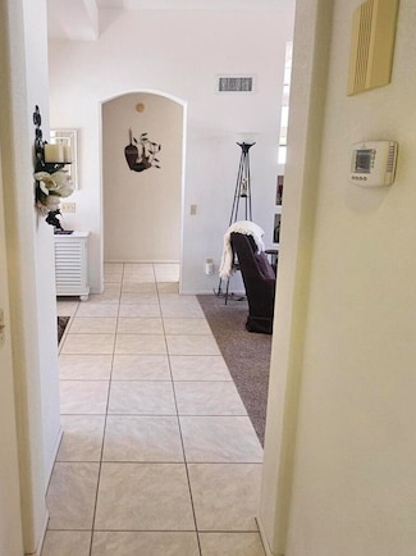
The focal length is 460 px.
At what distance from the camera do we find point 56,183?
203 centimetres

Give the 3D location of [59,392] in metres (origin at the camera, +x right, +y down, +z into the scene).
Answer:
(-1.03, 0.78, 3.05)

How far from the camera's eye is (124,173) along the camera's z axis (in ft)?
22.4

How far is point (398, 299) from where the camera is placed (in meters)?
1.18

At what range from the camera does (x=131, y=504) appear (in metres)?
2.26

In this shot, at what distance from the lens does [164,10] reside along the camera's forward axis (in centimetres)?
475

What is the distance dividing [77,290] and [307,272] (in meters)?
3.88

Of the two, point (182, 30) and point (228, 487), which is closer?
point (228, 487)

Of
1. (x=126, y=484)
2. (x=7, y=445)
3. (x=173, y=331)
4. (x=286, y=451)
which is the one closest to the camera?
(x=7, y=445)

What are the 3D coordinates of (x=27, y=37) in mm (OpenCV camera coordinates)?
(-826, -1096, 1946)

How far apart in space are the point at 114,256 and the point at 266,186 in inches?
111

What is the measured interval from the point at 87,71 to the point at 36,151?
128 inches

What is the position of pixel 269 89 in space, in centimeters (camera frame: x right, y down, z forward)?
(64, -211, 516)

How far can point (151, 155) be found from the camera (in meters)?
6.80

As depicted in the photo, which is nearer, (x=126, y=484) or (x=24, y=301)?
(x=24, y=301)

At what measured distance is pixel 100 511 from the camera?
219cm

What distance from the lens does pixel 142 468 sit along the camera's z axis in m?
2.52

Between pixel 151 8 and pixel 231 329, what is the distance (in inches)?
136

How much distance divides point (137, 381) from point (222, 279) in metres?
2.37

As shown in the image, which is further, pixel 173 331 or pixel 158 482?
pixel 173 331

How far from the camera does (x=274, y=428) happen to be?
198cm

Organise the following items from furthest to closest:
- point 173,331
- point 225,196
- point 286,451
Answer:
1. point 225,196
2. point 173,331
3. point 286,451

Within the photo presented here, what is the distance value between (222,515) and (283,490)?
0.49 meters
